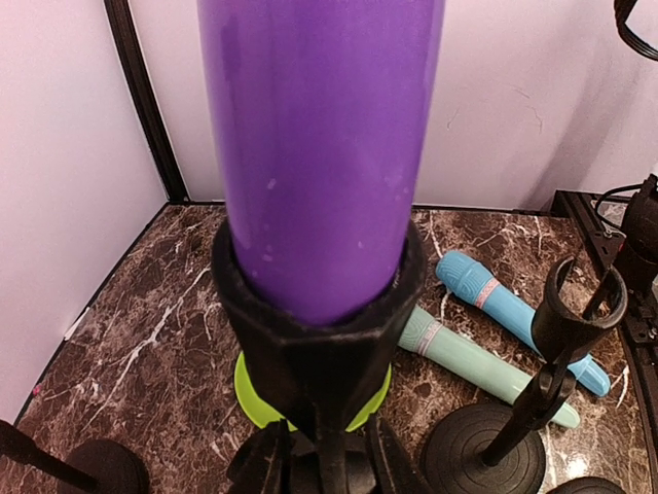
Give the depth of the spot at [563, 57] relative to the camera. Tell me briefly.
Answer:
The spot at [563, 57] appears at a camera distance of 14.5 inches.
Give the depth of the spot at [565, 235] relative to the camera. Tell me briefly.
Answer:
The spot at [565, 235] appears at a camera distance of 16.9 inches.
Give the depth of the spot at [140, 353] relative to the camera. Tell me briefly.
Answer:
The spot at [140, 353] appears at a camera distance of 14.7 inches.
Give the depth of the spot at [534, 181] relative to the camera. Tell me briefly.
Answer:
The spot at [534, 181] appears at a camera distance of 20.2 inches.
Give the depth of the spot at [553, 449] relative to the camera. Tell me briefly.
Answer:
The spot at [553, 449] appears at a camera distance of 9.2 inches.
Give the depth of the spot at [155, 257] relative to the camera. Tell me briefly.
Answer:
The spot at [155, 257] appears at a camera distance of 20.0 inches.
